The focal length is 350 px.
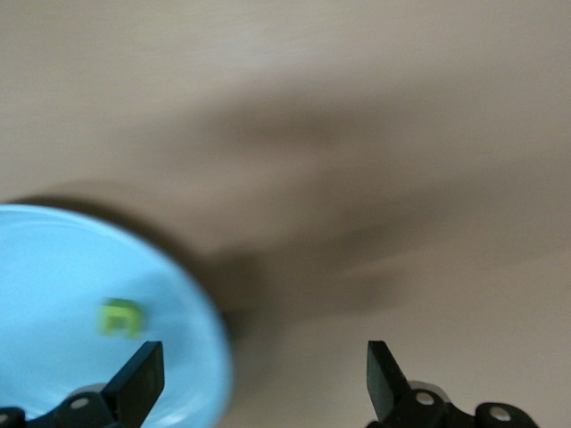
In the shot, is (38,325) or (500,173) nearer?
(500,173)

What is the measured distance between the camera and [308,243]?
0.668 feet

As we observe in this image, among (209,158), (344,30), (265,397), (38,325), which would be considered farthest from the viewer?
(265,397)

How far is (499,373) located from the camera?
24.3 centimetres

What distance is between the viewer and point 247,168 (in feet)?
0.612

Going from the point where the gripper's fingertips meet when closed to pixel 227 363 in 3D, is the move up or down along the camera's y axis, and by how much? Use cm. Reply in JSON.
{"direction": "down", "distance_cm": 3.7}

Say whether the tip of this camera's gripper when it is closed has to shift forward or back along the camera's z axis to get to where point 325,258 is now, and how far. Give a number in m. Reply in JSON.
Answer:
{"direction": "forward", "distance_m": 0.043}

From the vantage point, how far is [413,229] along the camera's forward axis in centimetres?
20.2

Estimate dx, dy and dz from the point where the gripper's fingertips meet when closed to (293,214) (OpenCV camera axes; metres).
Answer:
(0.014, -0.064, 0.032)

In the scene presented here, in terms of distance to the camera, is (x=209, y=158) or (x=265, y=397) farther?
(x=265, y=397)

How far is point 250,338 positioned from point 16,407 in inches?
5.50

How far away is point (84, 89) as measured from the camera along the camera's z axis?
0.559 feet

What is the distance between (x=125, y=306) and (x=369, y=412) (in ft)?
0.621

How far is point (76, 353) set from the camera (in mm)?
224

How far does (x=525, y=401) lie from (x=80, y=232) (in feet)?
1.059

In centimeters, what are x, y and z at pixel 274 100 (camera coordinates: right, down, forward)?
(-0.7, -5.9, 17.4)

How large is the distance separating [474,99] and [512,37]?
0.102 ft

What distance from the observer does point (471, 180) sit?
19.1 cm

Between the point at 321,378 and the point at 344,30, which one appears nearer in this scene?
the point at 344,30

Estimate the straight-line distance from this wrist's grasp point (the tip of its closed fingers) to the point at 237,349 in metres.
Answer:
0.076

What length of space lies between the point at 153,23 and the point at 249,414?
0.256 meters

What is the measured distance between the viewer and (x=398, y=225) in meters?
0.200

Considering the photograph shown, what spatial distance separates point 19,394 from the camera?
0.233 m

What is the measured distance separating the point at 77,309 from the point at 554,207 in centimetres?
29.1

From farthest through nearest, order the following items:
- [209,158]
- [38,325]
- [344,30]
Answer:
[38,325]
[209,158]
[344,30]

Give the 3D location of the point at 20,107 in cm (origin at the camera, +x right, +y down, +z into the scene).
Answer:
(-13.5, -5.6, 17.3)

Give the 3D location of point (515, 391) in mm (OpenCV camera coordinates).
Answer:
(166, 127, 250)
